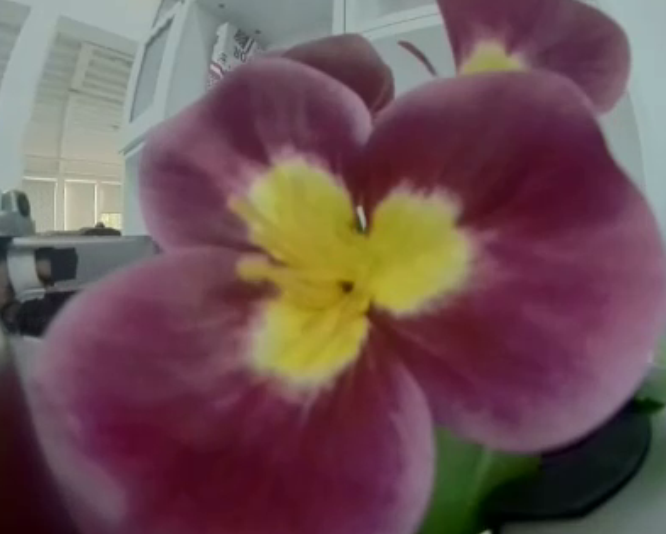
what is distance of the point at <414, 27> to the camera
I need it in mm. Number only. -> 181
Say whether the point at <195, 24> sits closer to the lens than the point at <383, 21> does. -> nope
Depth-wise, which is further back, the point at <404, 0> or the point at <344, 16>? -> point at <404, 0>
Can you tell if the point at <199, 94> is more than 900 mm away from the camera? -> nope
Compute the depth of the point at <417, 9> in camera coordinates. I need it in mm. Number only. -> 172
